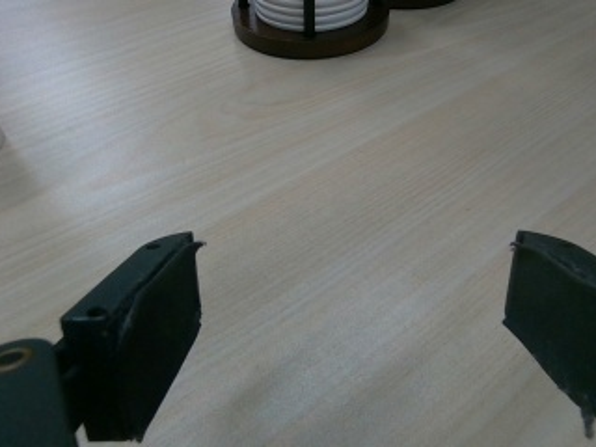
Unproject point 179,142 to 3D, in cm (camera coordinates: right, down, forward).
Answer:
(-5.8, -4.0, 20.4)

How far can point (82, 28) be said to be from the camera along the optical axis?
29.5 centimetres

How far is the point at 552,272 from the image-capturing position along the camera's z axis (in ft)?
0.256

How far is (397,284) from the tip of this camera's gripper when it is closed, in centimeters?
4.0

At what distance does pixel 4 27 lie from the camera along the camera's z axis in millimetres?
303

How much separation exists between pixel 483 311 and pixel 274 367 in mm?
73

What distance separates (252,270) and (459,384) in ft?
0.261

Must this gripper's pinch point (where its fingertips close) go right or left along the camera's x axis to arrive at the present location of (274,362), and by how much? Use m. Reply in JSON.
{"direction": "left", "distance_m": 0.024}

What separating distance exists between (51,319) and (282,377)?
8.3 centimetres

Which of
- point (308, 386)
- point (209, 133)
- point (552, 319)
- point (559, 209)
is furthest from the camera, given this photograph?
point (209, 133)

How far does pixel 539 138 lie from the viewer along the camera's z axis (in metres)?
0.192

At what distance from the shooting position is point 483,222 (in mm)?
160

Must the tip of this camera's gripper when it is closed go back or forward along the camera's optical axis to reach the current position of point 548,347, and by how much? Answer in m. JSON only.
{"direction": "back", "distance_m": 0.032}

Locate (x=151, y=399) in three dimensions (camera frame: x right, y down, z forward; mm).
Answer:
(-27, 33, 76)

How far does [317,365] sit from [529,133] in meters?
0.158

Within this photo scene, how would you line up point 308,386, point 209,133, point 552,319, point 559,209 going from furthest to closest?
point 209,133
point 559,209
point 308,386
point 552,319

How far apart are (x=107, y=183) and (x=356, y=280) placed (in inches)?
4.77

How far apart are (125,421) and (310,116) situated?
0.567 ft

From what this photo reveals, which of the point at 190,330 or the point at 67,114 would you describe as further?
the point at 67,114

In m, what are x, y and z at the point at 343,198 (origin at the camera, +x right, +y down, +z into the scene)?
(0.020, -0.011, 0.174)

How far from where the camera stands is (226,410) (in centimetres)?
12.0

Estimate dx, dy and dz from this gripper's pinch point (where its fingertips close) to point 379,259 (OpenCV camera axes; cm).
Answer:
(1.4, 0.6, 3.9)

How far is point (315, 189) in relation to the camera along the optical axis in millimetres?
178

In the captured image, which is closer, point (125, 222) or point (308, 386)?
point (308, 386)

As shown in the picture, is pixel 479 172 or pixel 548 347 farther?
pixel 479 172

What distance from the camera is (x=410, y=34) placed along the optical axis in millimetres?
269

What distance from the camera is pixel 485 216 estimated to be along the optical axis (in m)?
0.162
